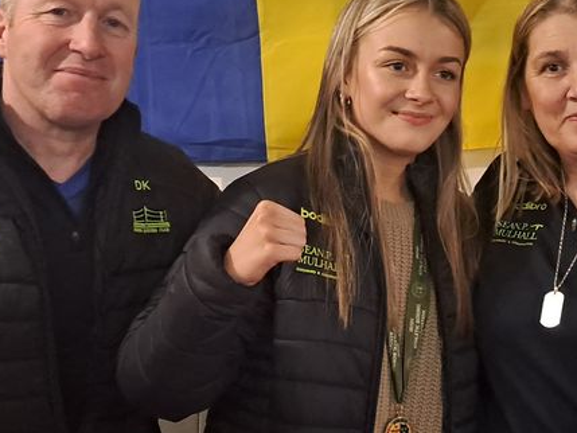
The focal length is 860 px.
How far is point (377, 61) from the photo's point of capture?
1.25 metres

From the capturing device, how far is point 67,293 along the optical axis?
4.12 feet

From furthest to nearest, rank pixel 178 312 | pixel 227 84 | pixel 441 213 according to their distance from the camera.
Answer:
pixel 227 84 > pixel 441 213 > pixel 178 312

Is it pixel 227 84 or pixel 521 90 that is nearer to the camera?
pixel 521 90

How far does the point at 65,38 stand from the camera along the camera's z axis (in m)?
1.26

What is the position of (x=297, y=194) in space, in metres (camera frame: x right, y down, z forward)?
(0.01, -0.03, 1.25)

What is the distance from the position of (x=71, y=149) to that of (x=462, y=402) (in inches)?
27.0

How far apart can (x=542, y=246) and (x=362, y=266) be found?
0.32 meters

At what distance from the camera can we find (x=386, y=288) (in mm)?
1209

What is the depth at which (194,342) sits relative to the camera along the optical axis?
1106 millimetres

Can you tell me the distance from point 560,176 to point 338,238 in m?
0.44

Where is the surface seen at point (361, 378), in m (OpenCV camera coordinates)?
(0.10, 0.22, 1.16)

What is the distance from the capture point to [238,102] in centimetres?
193

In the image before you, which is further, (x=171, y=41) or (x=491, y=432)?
(x=171, y=41)

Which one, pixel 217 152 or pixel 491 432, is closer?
pixel 491 432

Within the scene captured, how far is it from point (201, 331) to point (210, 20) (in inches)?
39.3

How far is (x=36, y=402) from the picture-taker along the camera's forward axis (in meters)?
1.22

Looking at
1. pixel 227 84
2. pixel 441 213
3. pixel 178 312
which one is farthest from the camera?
pixel 227 84

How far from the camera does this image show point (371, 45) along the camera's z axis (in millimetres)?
1258

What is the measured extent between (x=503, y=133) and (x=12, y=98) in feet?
2.59

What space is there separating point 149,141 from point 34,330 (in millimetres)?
361

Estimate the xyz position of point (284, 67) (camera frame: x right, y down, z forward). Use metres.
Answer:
(-0.01, -0.32, 1.91)

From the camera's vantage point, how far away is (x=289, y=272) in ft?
3.93
